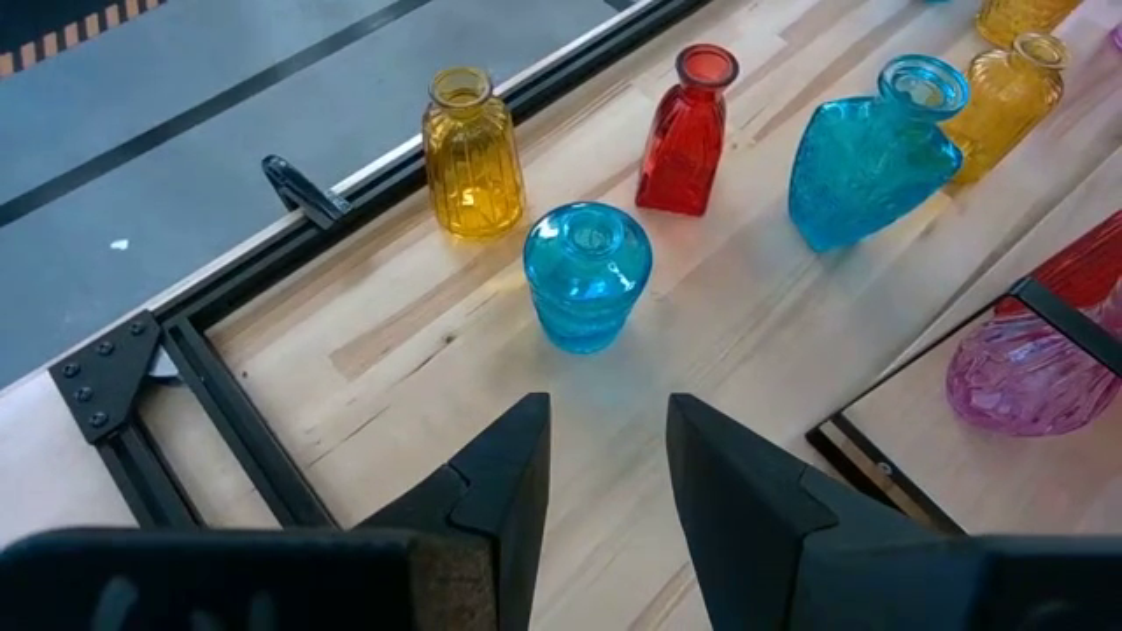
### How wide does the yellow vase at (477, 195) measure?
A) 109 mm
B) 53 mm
B) 53 mm

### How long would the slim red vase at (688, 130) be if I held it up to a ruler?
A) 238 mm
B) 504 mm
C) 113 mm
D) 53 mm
C) 113 mm

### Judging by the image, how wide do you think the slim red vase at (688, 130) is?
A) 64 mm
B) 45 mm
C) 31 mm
B) 45 mm

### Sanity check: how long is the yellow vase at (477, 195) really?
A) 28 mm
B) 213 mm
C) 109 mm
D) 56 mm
C) 109 mm

